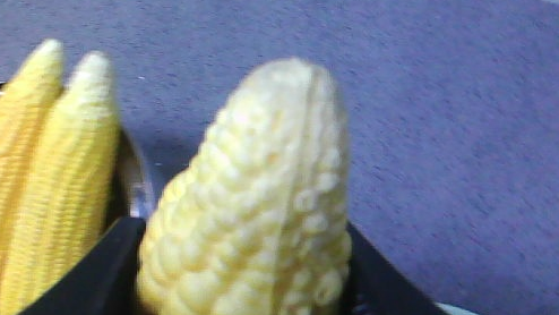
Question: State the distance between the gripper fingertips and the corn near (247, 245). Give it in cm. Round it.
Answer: 4 cm

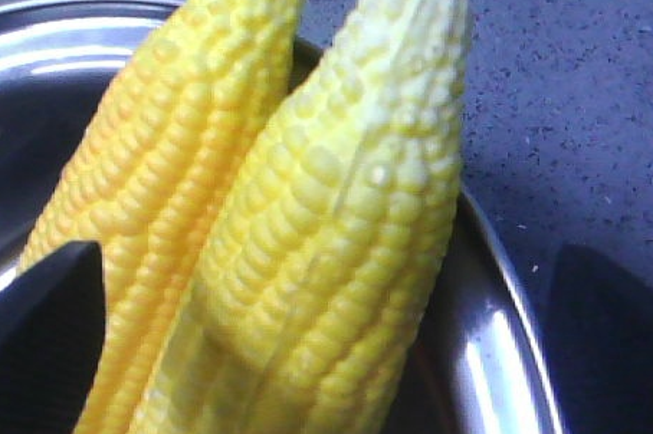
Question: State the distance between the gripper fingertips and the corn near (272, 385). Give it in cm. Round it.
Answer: 2 cm

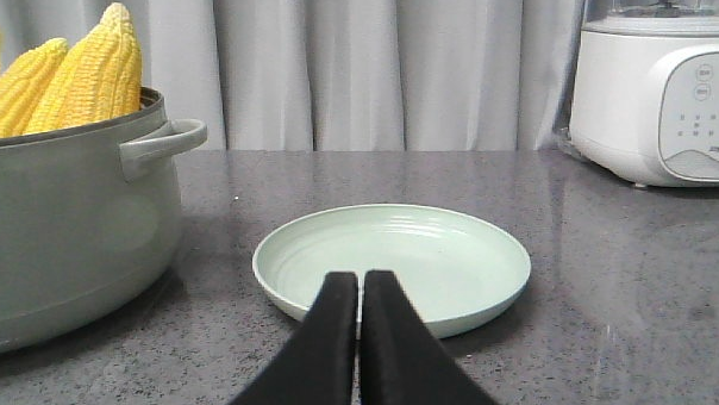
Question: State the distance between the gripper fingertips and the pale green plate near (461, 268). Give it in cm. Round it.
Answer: 33 cm

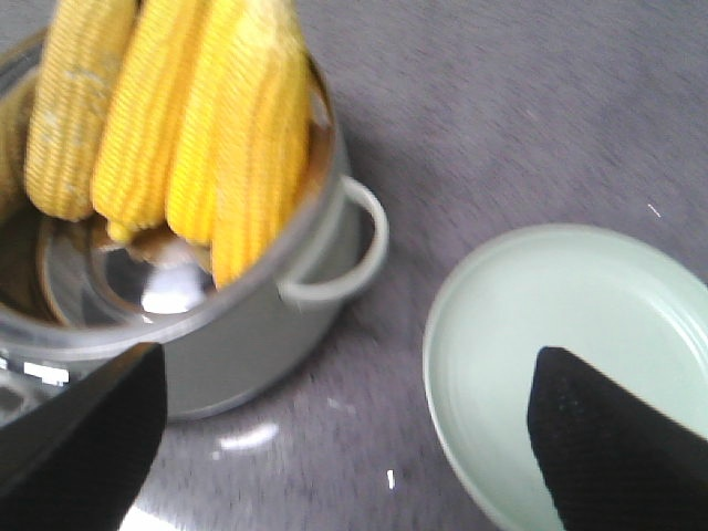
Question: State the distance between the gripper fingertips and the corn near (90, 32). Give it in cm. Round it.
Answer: 29 cm

